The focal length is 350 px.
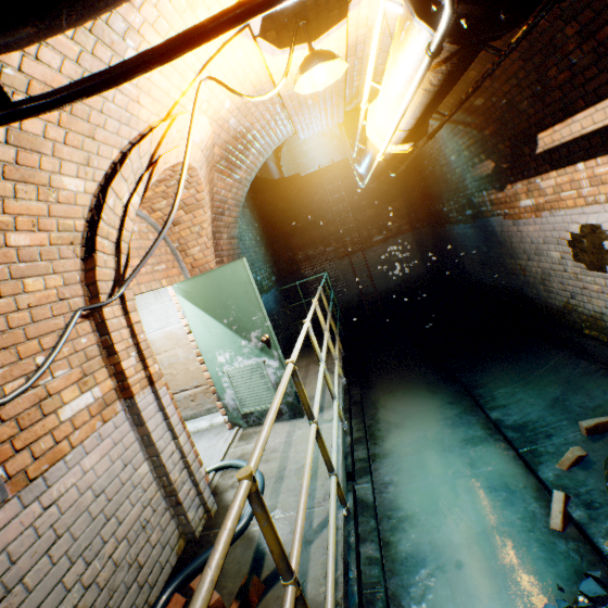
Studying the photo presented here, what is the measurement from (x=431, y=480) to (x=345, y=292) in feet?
24.3

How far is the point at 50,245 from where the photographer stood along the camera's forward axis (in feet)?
7.39

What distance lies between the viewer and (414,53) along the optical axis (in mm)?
1816

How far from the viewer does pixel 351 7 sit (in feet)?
10.5

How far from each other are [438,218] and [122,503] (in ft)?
30.2

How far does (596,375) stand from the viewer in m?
4.12

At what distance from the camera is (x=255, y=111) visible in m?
4.37

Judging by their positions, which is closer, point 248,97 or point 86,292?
point 86,292

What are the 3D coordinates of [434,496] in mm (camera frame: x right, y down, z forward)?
(1412, 2089, 3757)

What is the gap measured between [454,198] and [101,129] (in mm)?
7082

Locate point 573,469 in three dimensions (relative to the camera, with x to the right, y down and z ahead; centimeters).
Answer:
(257, 158, 335)

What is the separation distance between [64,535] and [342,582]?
1670mm

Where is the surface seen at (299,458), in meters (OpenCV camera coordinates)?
(-0.05, 1.59, 3.53)

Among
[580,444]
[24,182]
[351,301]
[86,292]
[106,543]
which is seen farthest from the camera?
[351,301]

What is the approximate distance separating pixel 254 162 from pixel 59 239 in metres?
3.96

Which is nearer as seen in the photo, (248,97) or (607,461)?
(248,97)

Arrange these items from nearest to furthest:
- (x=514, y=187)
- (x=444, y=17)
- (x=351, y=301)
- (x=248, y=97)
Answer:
(x=444, y=17)
(x=248, y=97)
(x=514, y=187)
(x=351, y=301)

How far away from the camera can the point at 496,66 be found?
6.46 feet

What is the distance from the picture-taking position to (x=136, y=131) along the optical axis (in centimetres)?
278

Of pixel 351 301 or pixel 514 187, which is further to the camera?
pixel 351 301

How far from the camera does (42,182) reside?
2.12 metres

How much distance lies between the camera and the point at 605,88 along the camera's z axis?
116 inches

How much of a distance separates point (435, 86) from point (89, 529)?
11.1 feet
